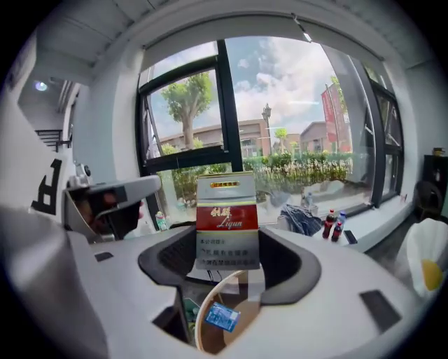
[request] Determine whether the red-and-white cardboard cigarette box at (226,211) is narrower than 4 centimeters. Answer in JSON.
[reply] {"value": false}
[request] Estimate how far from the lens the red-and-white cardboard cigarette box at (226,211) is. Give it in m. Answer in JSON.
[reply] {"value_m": 0.092}
